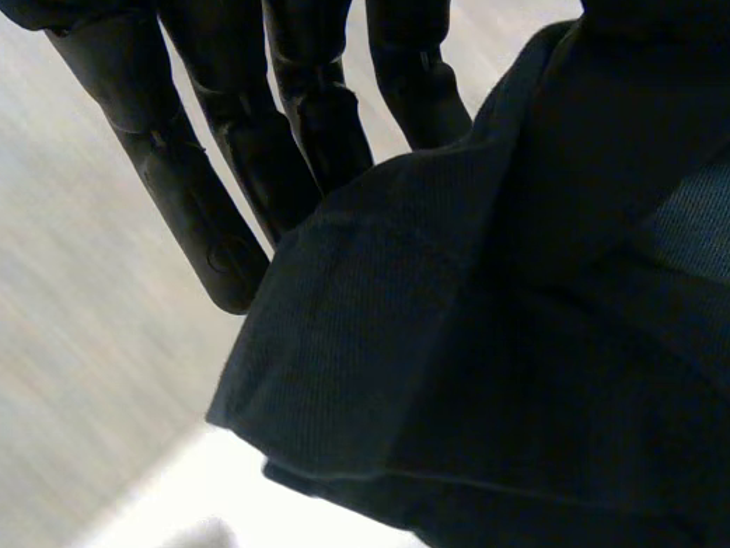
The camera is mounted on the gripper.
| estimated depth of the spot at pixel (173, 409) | 52 cm. |
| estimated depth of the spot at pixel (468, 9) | 63 cm. |
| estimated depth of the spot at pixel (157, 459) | 44 cm. |
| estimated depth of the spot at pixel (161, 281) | 52 cm. |
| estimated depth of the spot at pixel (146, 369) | 52 cm. |
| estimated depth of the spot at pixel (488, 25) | 64 cm. |
